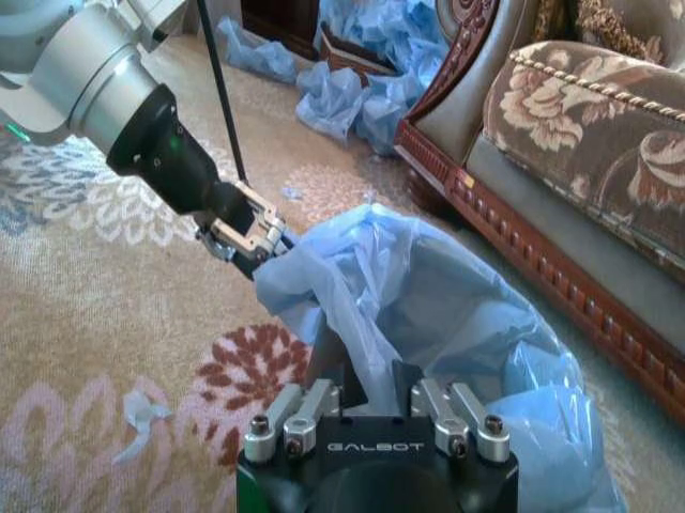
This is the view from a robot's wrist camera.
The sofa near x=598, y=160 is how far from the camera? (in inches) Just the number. 25.6
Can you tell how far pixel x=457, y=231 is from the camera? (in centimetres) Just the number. 108.5
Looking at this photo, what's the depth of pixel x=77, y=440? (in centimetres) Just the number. 38.5
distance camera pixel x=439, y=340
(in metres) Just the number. 0.346
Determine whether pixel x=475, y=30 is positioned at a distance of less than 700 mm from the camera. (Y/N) N
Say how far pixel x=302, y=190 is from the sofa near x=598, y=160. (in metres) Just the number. 0.661
